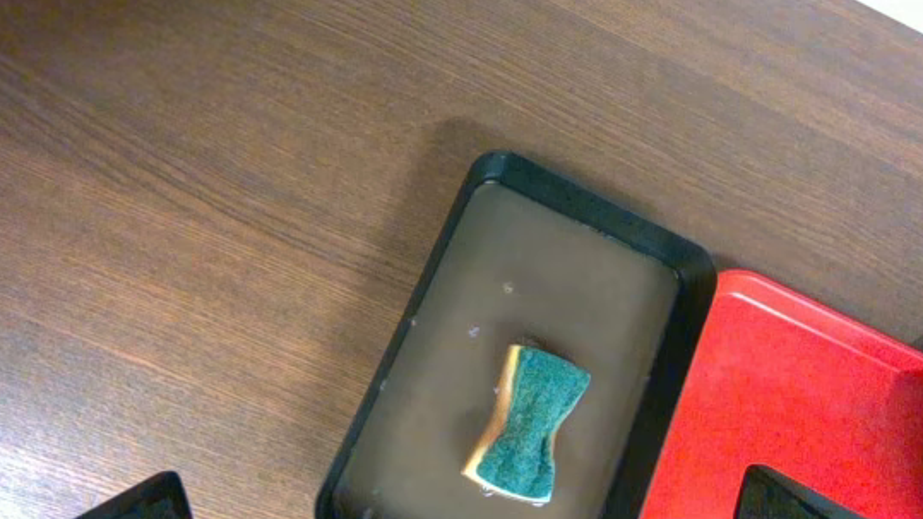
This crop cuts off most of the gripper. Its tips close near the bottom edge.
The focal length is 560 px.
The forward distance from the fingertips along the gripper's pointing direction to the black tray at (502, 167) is 32.3 centimetres.
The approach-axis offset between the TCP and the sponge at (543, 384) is 23.3 centimetres.
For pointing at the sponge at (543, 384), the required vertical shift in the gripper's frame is down.
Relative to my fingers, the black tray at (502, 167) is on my right.
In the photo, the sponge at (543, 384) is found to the right of the gripper.
